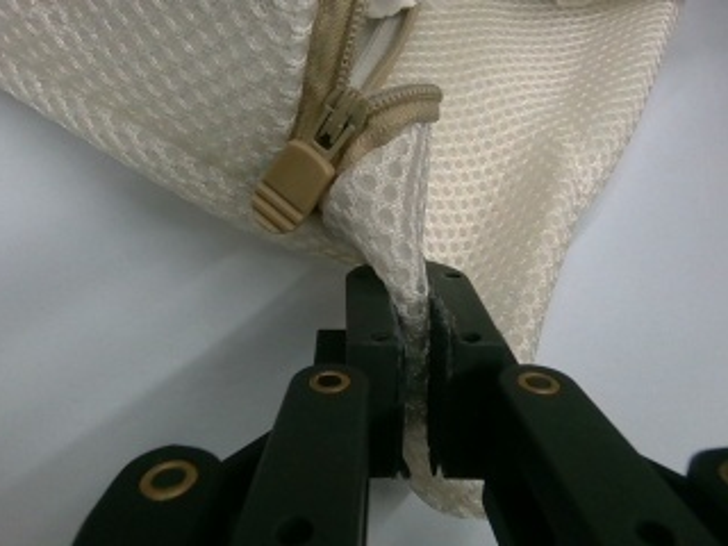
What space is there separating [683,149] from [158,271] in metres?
0.19

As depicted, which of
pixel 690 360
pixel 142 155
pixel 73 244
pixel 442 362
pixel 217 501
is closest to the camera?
pixel 217 501

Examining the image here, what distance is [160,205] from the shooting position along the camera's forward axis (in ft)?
0.40

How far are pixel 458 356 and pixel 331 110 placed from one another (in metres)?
0.05

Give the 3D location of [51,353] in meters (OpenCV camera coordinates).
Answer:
(-0.072, 0.019, 0.112)

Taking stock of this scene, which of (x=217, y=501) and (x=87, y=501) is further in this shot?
(x=87, y=501)

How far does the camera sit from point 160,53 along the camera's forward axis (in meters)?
0.09

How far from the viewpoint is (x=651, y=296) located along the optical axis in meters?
0.16

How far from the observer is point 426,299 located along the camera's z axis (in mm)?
90

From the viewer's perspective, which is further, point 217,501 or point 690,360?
point 690,360

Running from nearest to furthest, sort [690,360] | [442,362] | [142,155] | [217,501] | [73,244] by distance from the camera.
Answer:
[217,501], [442,362], [142,155], [73,244], [690,360]

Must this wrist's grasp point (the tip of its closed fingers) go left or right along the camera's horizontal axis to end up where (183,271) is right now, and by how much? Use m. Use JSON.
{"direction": "left", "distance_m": 0.055}

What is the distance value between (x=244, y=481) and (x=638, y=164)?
0.18 meters

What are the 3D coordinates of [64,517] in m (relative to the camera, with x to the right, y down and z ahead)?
(-0.063, 0.052, 0.103)

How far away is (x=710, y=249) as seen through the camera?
0.17 m

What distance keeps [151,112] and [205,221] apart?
29 millimetres

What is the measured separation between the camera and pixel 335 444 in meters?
0.06

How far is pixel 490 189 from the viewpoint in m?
0.15

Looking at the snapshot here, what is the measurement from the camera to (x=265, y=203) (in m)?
0.09

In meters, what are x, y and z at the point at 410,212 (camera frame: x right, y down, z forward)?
(0.009, -0.011, 0.092)

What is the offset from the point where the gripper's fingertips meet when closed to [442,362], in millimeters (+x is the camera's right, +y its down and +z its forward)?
(4, 7, -36)

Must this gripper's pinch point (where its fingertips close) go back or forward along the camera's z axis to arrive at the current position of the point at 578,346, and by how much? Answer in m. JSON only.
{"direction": "forward", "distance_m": 0.034}

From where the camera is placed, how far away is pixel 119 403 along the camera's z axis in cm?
11.1

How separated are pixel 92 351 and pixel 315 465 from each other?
0.08m

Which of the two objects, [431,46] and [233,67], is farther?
[431,46]

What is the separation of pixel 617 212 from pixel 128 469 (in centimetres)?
16.7

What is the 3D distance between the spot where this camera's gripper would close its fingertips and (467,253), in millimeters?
31
